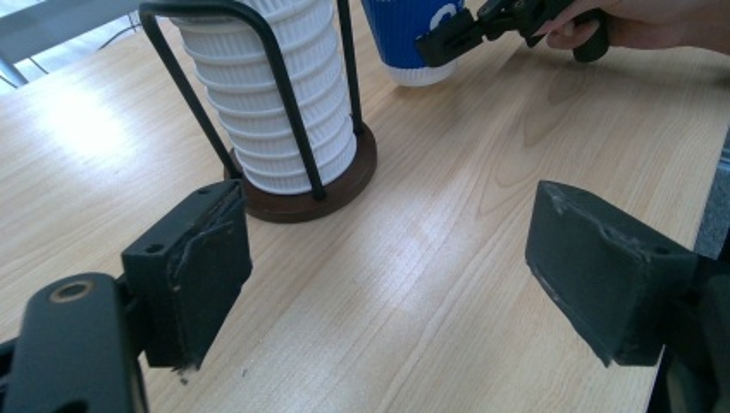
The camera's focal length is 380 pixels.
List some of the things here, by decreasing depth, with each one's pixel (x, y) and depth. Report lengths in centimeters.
- blue paper cup: [395, 24]; 24.7 cm
- black metal cup holder: [324, 200]; 23.0 cm
- white paper cup: [296, 183]; 22.7 cm
- white paper cup: [322, 152]; 22.0 cm
- white paper cup: [283, 143]; 20.5 cm
- white paper cup: [269, 121]; 19.4 cm
- white paper cup: [235, 102]; 18.9 cm
- white paper cup: [309, 83]; 18.8 cm
- white paper cup: [315, 33]; 17.7 cm
- white paper cup: [248, 71]; 17.4 cm
- white paper cup: [216, 38]; 16.3 cm

